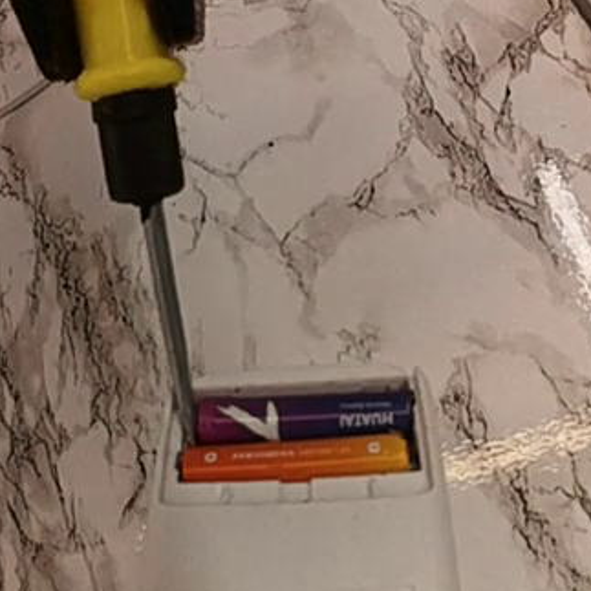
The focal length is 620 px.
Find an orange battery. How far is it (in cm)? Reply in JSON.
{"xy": [361, 454], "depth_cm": 11.1}
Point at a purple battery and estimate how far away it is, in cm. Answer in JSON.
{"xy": [268, 418], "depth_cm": 12.0}
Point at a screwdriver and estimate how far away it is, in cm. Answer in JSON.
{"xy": [128, 79], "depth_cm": 8.8}
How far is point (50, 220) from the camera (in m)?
0.284
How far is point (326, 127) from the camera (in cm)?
25.9
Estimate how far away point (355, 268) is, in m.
0.236
